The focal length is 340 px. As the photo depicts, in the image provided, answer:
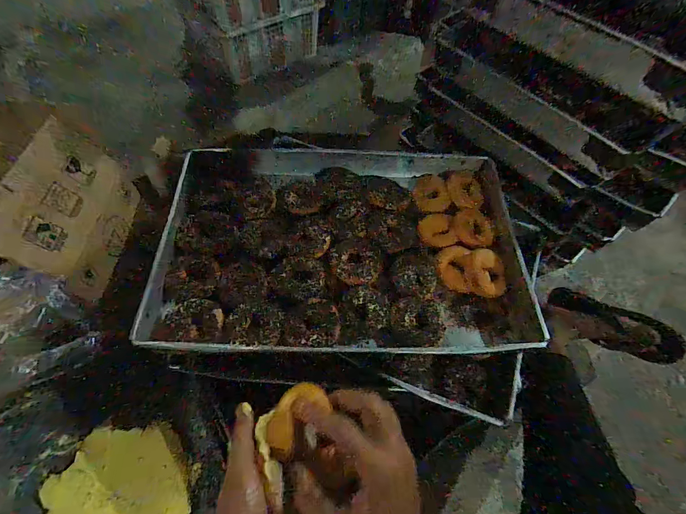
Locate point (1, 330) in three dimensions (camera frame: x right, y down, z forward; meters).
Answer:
(-0.422, 0.091, 0.416)

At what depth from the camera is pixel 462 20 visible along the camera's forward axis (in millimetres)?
612

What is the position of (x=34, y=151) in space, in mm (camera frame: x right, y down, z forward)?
(-449, -154, 491)

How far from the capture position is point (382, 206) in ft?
2.175

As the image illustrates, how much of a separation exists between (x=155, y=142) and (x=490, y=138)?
0.652 meters

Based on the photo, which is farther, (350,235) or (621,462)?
(350,235)

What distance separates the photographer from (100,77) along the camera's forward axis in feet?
1.811

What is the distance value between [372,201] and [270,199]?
0.663 ft

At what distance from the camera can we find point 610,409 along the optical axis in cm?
45.6

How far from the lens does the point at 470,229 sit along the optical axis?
638mm

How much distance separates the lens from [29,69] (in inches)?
18.45

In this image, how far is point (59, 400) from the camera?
0.479 m

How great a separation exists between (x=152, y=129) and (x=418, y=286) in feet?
1.868

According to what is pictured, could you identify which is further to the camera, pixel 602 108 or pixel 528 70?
pixel 528 70

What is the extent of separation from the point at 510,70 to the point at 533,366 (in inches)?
20.47

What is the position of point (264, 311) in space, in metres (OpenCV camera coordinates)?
(-0.127, 0.088, 0.545)

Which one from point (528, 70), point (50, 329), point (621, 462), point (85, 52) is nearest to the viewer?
point (621, 462)

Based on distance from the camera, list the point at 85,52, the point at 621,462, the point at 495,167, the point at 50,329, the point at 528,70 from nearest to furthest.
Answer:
the point at 621,462 < the point at 50,329 < the point at 85,52 < the point at 528,70 < the point at 495,167

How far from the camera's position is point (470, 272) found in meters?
0.591

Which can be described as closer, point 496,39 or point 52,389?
point 52,389

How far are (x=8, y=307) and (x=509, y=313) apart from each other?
706mm

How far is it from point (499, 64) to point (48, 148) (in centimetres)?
76.1

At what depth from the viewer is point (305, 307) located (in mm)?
553
